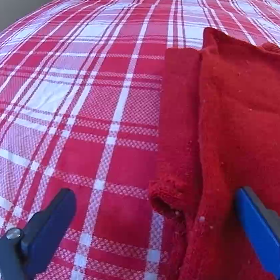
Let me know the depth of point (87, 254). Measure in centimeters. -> 10.4
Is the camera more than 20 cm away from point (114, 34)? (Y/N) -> Y
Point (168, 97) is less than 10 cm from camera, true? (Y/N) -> N
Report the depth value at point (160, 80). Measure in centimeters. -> 20.1
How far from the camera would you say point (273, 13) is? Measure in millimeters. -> 414
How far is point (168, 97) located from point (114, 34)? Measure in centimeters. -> 18.5
